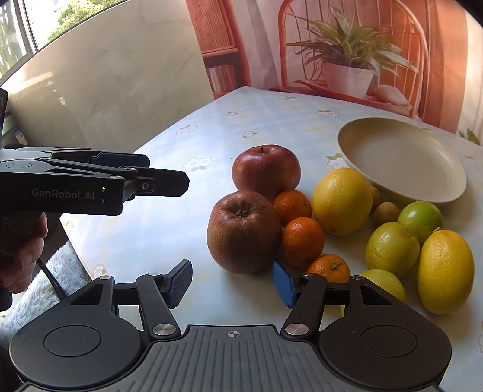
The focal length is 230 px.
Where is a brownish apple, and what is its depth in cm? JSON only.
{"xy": [244, 234], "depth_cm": 15.5}
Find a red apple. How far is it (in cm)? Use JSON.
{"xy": [269, 169], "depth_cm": 20.0}
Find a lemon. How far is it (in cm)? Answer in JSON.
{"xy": [343, 195], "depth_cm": 16.4}
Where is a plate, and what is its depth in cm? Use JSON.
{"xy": [398, 155], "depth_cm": 24.6}
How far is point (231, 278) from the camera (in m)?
0.191
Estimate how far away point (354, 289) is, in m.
0.076
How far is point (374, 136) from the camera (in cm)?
27.9
